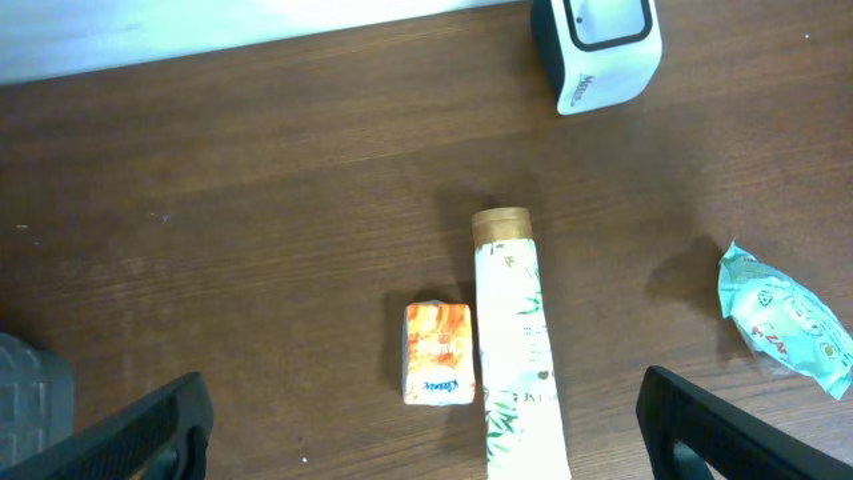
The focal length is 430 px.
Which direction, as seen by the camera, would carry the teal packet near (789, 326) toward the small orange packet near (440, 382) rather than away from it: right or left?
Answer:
left
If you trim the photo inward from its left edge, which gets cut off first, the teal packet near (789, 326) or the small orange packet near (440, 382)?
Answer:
the small orange packet
